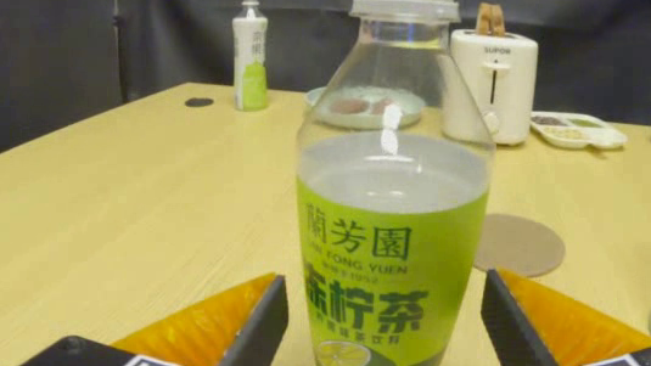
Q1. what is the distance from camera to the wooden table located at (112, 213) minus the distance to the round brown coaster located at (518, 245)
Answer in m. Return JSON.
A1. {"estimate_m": 0.053}

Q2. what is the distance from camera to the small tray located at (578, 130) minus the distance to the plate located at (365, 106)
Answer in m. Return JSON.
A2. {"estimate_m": 0.437}

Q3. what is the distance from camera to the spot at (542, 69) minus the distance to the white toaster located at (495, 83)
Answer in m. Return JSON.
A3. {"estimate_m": 0.270}

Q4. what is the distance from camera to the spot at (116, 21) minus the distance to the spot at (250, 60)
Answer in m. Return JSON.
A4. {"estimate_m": 0.190}

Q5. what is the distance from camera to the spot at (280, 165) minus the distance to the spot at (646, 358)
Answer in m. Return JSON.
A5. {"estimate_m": 0.399}

